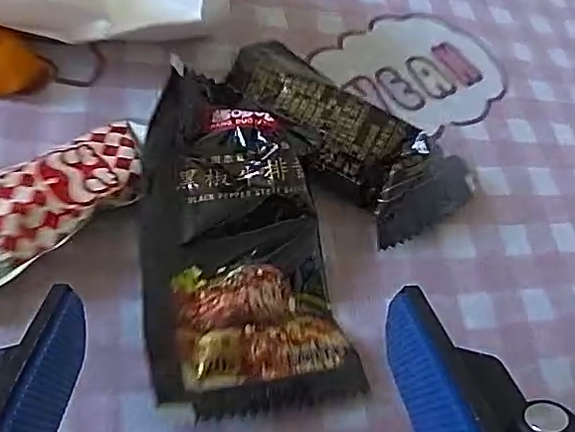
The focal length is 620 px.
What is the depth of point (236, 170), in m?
0.161
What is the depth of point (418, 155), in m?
0.174
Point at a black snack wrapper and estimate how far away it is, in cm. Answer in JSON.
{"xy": [242, 331], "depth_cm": 13.9}
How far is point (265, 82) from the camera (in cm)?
18.8
